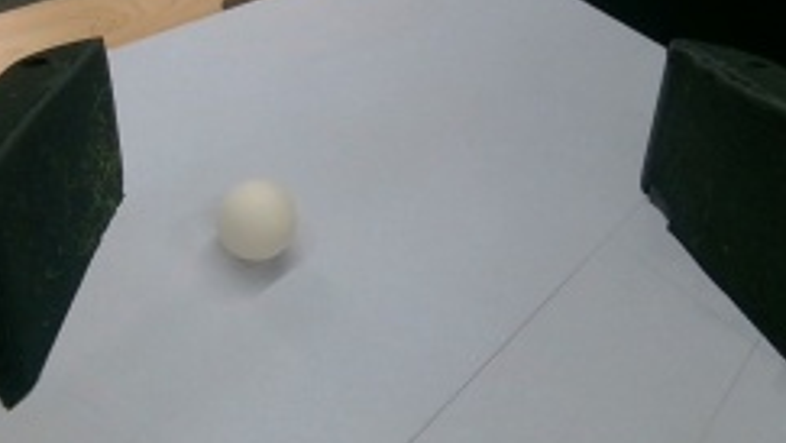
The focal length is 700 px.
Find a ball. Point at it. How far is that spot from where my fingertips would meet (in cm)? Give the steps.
Where the fingertips would meet: at (370, 111), depth ≈ 10.8 cm
Ball: at (257, 221), depth ≈ 33.3 cm
Forward = object depth - fingertip depth = 33.3 - 10.8 = 22.5 cm
Right of the fingertips ≈ -4.4 cm
Down from the fingertips ≈ 4.2 cm
Distance = √(forward² + right² + down²) = √(22.5² + (-4.4)² + 4.2²) = 23.3 cm
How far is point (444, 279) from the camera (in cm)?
36.9
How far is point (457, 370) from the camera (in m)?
0.330
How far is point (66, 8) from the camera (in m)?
0.521
